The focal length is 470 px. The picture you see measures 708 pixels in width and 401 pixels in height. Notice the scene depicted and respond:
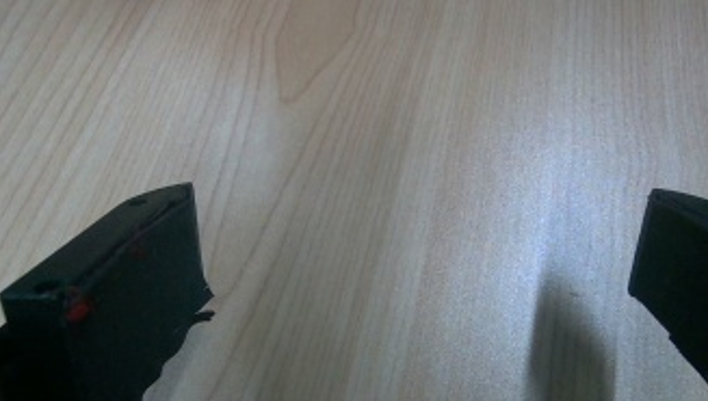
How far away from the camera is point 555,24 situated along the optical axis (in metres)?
0.14

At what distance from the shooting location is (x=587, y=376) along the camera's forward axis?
103 millimetres

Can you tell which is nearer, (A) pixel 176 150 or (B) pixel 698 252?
(B) pixel 698 252

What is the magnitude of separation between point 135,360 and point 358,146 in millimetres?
77

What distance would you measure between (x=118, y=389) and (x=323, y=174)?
7.2 centimetres

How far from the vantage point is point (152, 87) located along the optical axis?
0.463 ft

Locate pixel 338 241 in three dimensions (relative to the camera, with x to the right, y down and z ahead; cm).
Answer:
(-0.4, 1.0, 11.9)

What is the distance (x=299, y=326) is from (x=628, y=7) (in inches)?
5.53

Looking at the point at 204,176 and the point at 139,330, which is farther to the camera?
the point at 204,176

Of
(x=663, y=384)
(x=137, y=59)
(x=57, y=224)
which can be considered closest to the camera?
(x=663, y=384)

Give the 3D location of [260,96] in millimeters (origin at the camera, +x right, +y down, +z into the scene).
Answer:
(-27, -30, 138)

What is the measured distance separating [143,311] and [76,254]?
0.01m

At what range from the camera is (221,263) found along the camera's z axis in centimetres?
11.8

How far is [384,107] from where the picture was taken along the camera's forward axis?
0.440 feet

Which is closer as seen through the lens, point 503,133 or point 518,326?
point 518,326

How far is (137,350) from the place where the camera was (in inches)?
2.88

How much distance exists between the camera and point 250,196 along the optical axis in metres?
0.12

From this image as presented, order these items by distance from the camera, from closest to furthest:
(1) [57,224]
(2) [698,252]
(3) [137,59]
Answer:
(2) [698,252] < (1) [57,224] < (3) [137,59]

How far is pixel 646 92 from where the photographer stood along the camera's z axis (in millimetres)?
132

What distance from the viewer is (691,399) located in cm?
10.0

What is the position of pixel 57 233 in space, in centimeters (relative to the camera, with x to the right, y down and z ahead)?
(-7.6, 0.8, 12.3)

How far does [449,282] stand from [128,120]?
100 millimetres

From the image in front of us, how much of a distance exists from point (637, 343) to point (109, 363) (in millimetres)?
107
